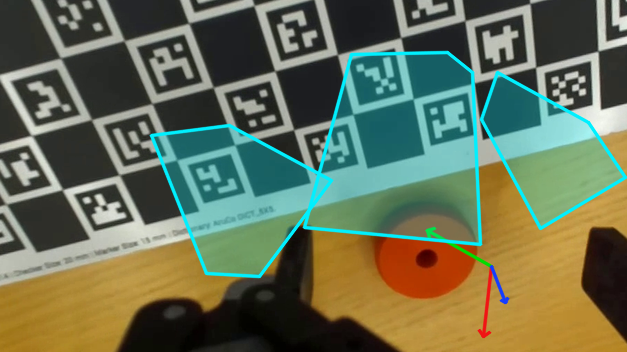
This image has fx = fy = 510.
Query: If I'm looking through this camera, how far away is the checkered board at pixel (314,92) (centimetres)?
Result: 16.1
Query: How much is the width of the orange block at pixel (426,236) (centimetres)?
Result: 3.7
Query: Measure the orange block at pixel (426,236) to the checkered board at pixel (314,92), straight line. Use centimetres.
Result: 6.5
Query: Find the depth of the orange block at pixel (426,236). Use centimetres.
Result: 18.2
